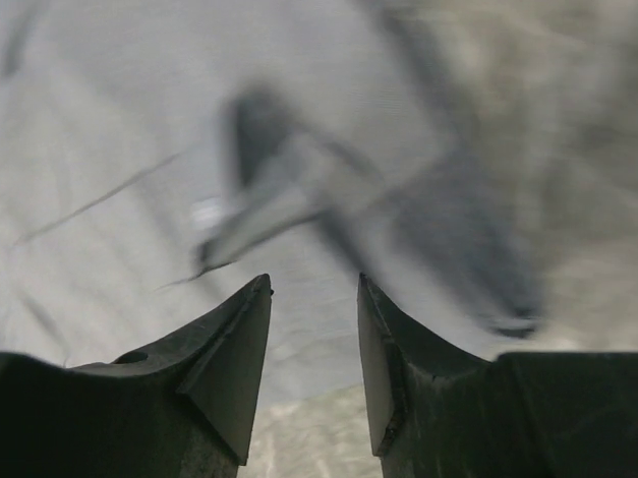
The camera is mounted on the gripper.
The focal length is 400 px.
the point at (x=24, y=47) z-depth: 22.2 cm
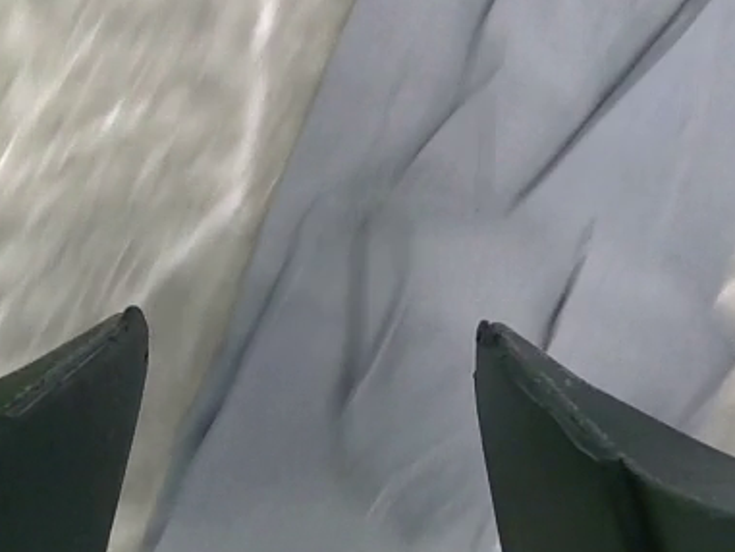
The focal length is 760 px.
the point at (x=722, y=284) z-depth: 45.1 cm
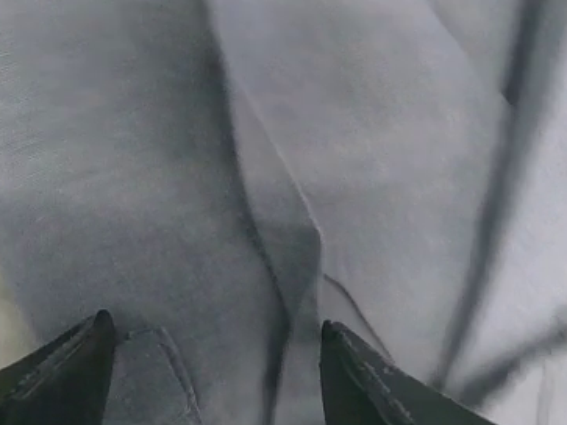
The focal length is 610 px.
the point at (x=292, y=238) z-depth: 15.1 cm
